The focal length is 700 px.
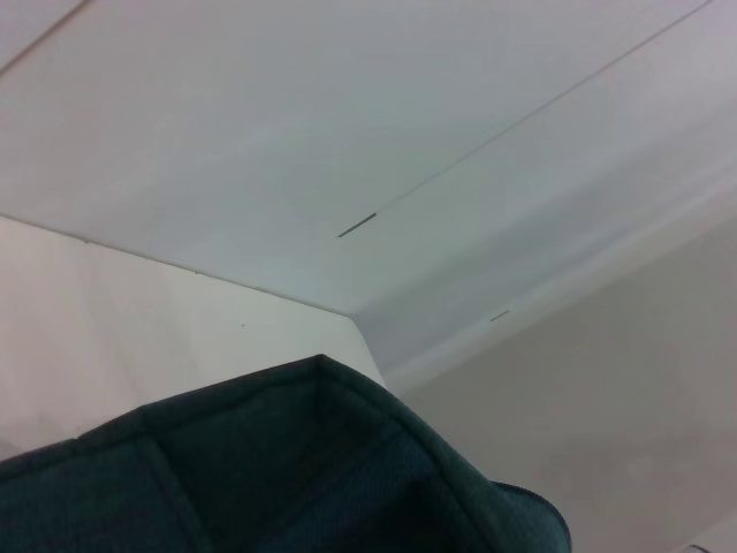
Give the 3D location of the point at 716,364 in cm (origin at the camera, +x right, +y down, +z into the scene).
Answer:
(68.4, 16.4, 136.5)

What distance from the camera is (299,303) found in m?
0.784

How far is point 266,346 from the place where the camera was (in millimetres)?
652

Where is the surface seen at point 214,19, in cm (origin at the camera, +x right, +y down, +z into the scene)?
(-7.3, -13.0, 35.3)

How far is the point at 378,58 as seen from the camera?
435 millimetres

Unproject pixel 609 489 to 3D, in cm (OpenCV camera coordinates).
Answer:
(49.9, 42.1, 142.2)

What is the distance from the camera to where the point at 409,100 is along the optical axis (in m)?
0.494

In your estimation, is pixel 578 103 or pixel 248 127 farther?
pixel 578 103

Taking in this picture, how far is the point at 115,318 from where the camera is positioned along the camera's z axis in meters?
0.468

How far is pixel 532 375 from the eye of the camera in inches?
57.69

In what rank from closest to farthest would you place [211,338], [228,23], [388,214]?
[228,23]
[211,338]
[388,214]

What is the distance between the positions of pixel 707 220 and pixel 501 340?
1.467 feet

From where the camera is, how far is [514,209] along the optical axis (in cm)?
78.9

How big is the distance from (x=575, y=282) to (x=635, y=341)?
24.1 centimetres

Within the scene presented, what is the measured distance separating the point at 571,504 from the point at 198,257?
3.719 ft

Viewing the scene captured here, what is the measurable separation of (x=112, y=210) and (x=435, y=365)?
1036 millimetres

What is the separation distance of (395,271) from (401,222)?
132 millimetres

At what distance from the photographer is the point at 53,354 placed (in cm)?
39.8

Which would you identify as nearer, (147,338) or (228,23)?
(228,23)

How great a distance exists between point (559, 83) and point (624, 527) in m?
1.132

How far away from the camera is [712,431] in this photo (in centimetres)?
136.8

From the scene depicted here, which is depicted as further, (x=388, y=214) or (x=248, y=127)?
(x=388, y=214)

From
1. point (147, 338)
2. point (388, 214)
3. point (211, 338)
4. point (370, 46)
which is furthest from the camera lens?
point (388, 214)
